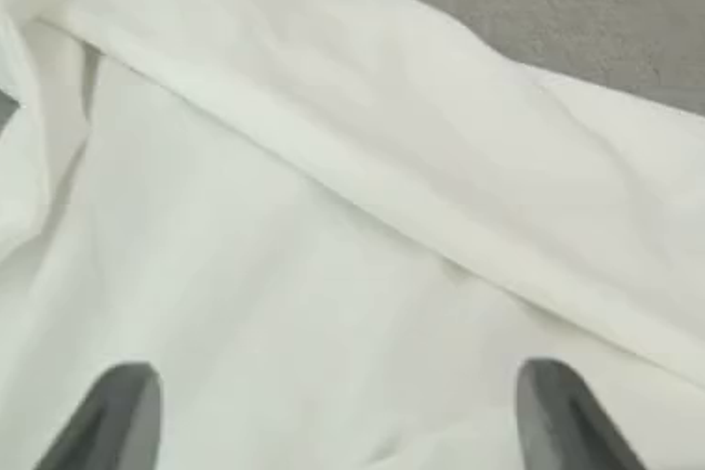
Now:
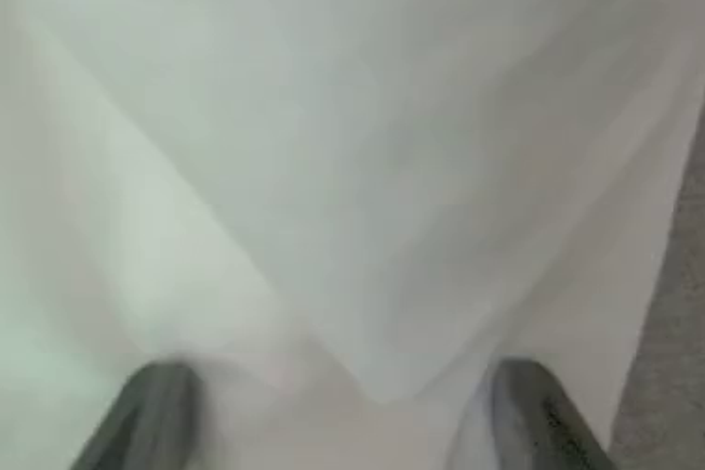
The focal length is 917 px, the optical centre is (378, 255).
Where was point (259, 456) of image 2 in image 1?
out of view
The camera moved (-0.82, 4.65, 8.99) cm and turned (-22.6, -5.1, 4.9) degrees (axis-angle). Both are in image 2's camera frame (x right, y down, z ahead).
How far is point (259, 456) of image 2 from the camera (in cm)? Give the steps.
In image 1: out of view, so can't triangulate
Depth by eye: about 10.4 cm
